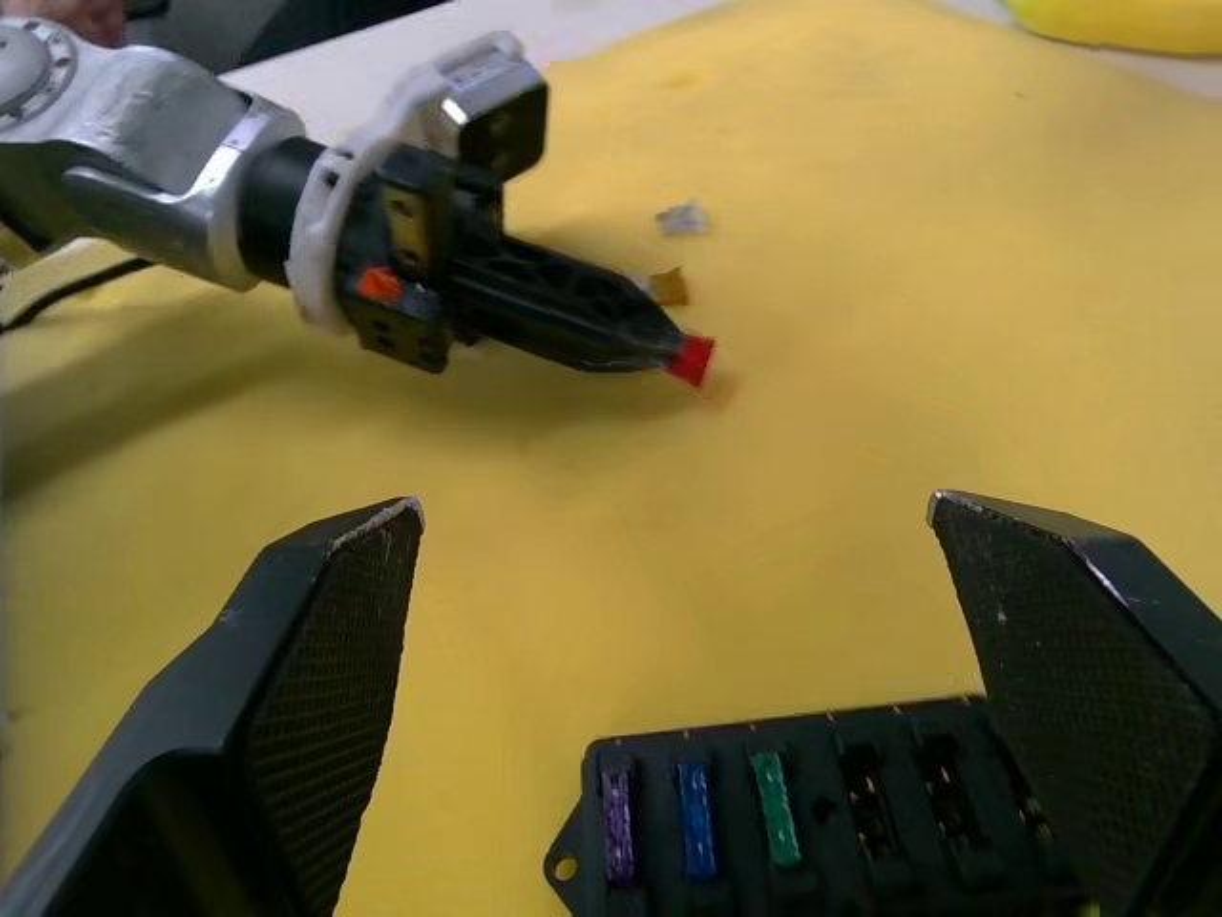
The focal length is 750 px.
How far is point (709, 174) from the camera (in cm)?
33.2
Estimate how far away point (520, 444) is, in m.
0.238
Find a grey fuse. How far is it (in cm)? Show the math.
Pixel: (680, 220)
Edges: (658, 227), (702, 214)
Size in pixels = sqrt((702 - 658)^2 + (227 - 214)^2) = 46 px
Actual size ≈ 2.0 cm
Distance = focal length * actual size / size in pixels = 750 * 2.0 / 46 = 32.6 cm
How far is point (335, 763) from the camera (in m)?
0.072
